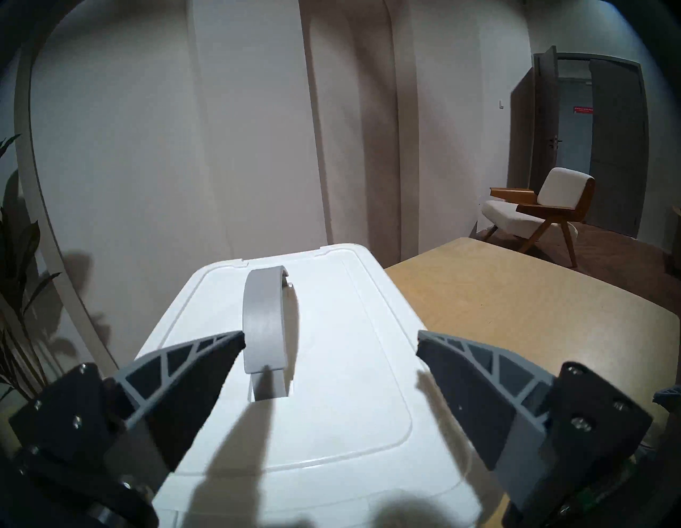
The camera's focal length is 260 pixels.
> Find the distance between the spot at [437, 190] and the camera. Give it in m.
1.966 metres.
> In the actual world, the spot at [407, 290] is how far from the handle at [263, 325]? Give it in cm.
41.7 centimetres.
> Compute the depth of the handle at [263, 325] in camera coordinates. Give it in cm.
15.6 centimetres.
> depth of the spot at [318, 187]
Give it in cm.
139.8 centimetres.
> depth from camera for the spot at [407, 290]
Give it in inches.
20.7 inches.
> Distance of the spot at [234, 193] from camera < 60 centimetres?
Nope.
